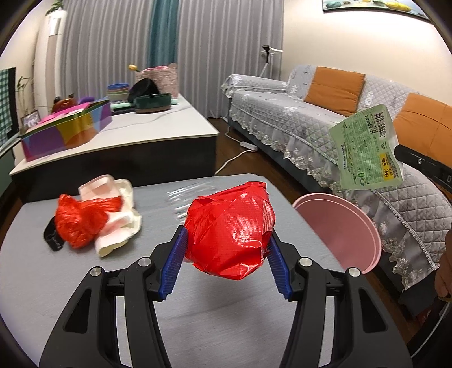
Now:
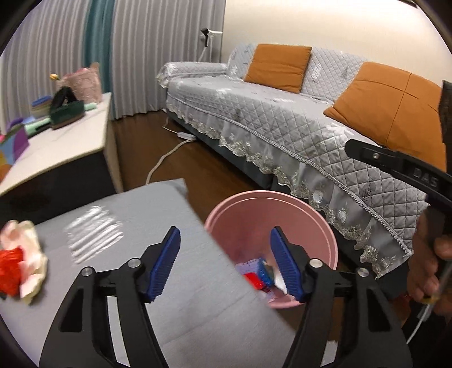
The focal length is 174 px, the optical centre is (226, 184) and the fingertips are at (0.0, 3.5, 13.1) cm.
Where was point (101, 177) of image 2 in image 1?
[205, 159]
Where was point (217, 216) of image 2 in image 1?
[296, 207]
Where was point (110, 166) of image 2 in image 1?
[215, 152]
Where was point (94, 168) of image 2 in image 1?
[200, 150]
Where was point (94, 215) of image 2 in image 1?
[198, 188]
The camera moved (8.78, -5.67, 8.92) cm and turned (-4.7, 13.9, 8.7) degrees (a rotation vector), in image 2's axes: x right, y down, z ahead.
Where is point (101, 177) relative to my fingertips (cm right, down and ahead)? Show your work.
Match in image 1: (205, 159)
Lens distortion: too large to triangulate
Depth ≈ 24.6 cm
Right of the camera ≈ -21.8 cm
Down from the camera ≈ -1.3 cm
From the fingertips = (right, down, depth) - fingertips = (-21.8, -1.3, 24.6) - (0.0, 3.5, 13.1) = (-21.8, -4.8, 11.5) cm
Would closing now pinch that exact spot? no
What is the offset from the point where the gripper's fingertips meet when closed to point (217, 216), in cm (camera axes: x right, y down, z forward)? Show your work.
Match in image 1: (296, 207)
Lens distortion: too large to triangulate
Depth ≈ 32.5 cm
Right of the camera = (x - centre x) · depth / focal length = (217 - 226) · 32.5 / 174 = -1.7 cm
Down from the camera = (y - centre y) · depth / focal length = (216 - 184) · 32.5 / 174 = 6.0 cm
From the fingertips = (right, down, depth) - fingertips = (-1.7, 6.0, 32.5) - (0.0, 3.5, 13.1) = (-1.7, 2.5, 19.4) cm
Would closing now pinch that exact spot? no
